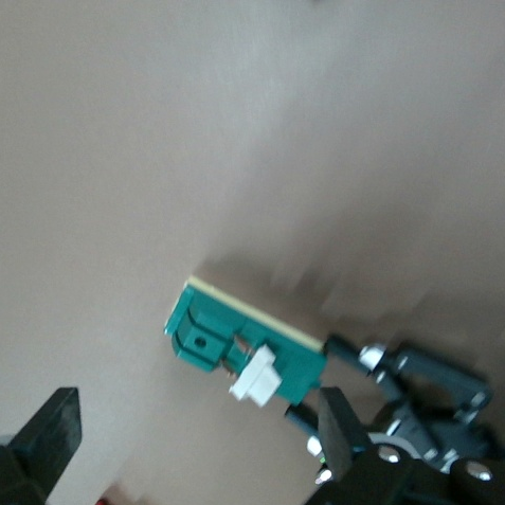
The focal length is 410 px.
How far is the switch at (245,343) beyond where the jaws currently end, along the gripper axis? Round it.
I'd say 5in.

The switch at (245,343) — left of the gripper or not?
No

